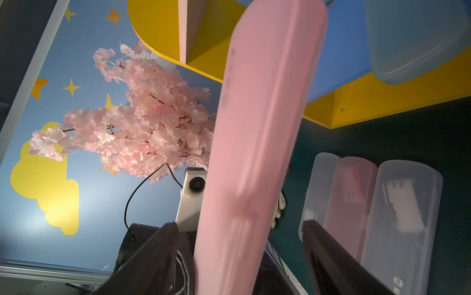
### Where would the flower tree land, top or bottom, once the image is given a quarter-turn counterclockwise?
bottom

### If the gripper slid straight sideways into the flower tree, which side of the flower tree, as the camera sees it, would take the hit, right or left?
right

